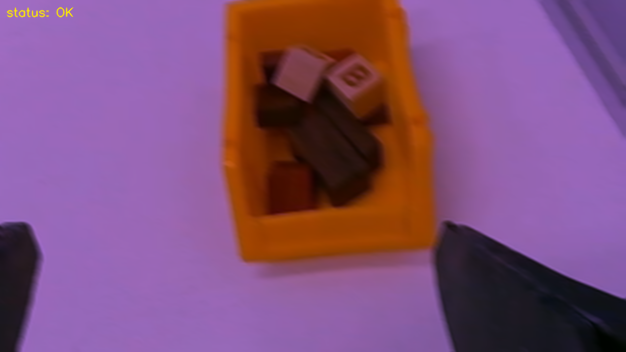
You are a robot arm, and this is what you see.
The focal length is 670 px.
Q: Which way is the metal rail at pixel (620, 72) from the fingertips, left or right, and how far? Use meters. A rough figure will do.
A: right: 0.28
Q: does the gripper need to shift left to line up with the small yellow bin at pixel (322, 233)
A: Nope
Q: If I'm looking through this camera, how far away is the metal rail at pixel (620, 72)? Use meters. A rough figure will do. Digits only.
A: 0.48
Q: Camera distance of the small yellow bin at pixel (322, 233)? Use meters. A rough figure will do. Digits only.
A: 0.41
